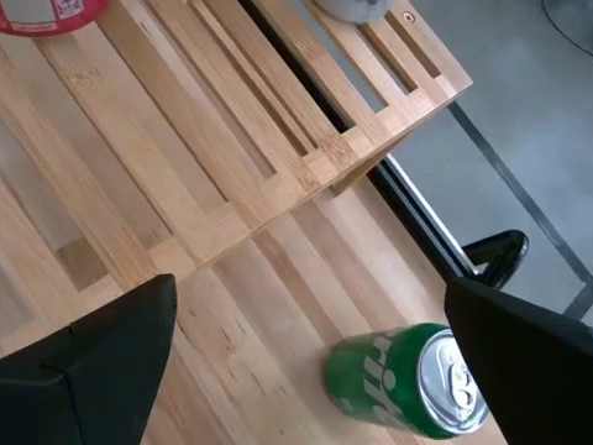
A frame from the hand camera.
Q1. tool tip to the red can at (21,17), distance please
(in cm) No need to be exact.
A1. 15

Q2. does the green Sprite can at (400,385) fall within 10 cm of gripper tips
A2. No

